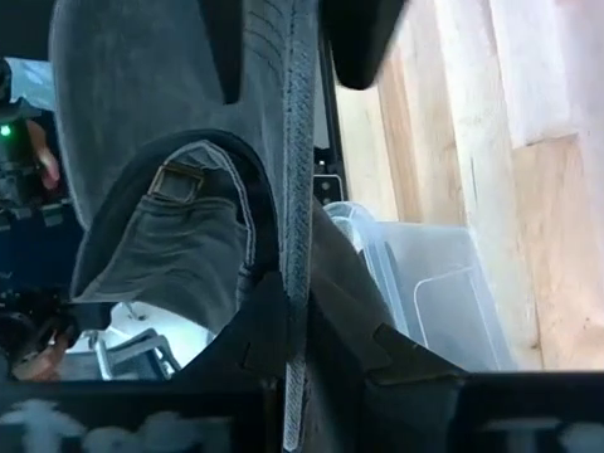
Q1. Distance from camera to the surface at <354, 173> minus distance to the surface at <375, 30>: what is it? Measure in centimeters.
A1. ~37.5 cm

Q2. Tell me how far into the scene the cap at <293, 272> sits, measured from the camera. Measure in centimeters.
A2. ~9.2 cm

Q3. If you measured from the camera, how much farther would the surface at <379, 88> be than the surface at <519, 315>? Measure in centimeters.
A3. ~10.8 cm

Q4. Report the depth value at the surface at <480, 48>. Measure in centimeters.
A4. ~36.0 cm

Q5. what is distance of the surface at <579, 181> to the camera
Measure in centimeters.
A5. ~30.4 cm

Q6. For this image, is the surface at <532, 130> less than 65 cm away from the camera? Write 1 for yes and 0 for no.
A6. 1

